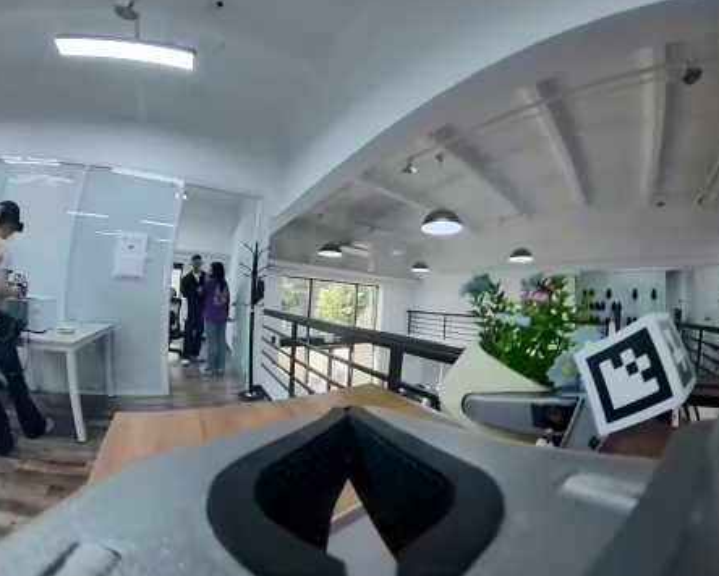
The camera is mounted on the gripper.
larger camera distance the point at x=237, y=196 or the point at x=410, y=81 ... The point at x=237, y=196
the point at x=463, y=196 range from camera ... 4.9 meters
camera depth of the point at x=564, y=160 ... 3.1 meters
the point at x=410, y=81 → the point at x=211, y=172 length ... 2.4 meters
